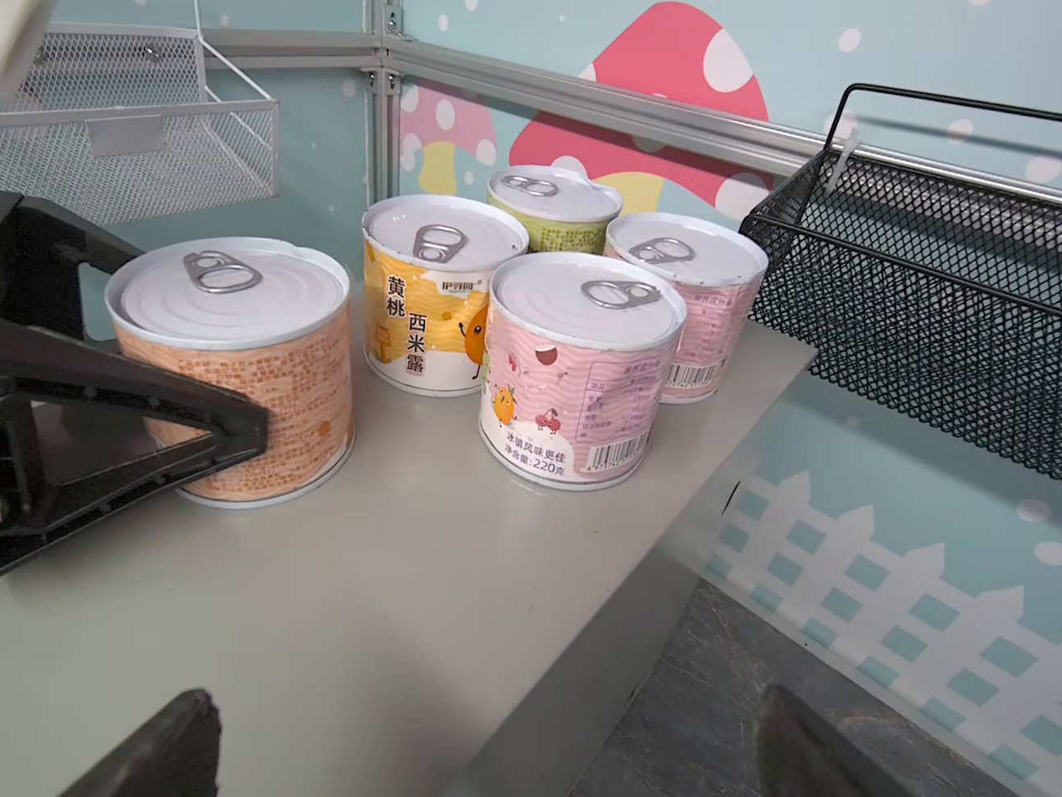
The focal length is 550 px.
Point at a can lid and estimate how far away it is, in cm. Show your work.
Pixel: (582, 299)
Opposite edges: (493, 282), (685, 319)
Size in the image = sqrt((685 - 493)^2 + (319 - 282)^2) = 196 px
Real size ≈ 7.4 cm
Depth = focal length * real size / size in the image = 550 * 7.4 / 196 = 20.8 cm
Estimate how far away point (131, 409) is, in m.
0.152
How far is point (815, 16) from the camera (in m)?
0.427
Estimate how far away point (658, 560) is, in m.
0.224
